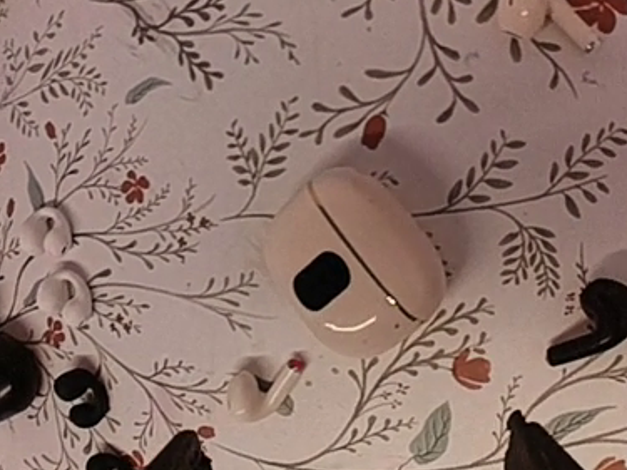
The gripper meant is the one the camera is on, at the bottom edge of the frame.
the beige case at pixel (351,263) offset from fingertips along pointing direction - 65 mm
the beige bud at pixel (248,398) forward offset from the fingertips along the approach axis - 66 mm
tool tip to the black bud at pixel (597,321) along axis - 46 mm
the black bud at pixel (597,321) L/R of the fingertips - right
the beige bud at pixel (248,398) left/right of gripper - left
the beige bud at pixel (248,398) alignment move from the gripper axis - 35 mm left and 60 mm down
